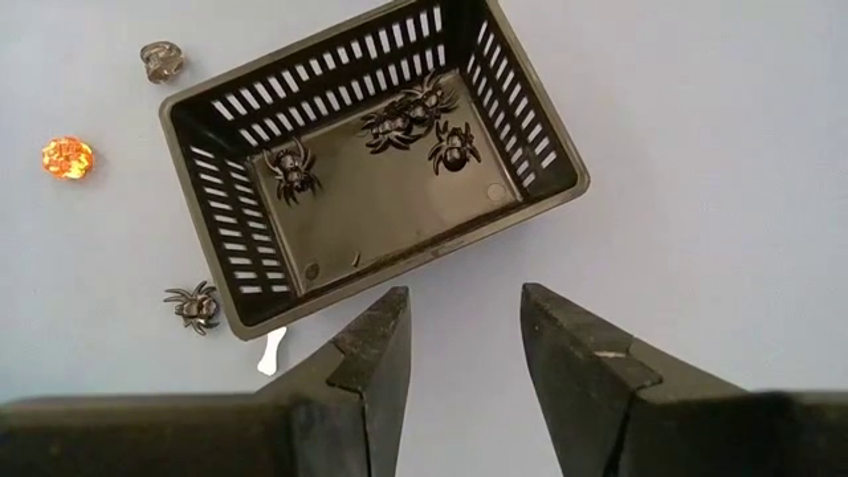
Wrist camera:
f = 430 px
object width the greyish trinket at pixel (160, 60):
22 mm.
true distance the orange pumpkin at pixel (66, 158) to the greyish trinket at pixel (160, 60):
75 mm.
est. distance the spider at pixel (194, 305) to the black tray at pixel (378, 159):
123 mm.
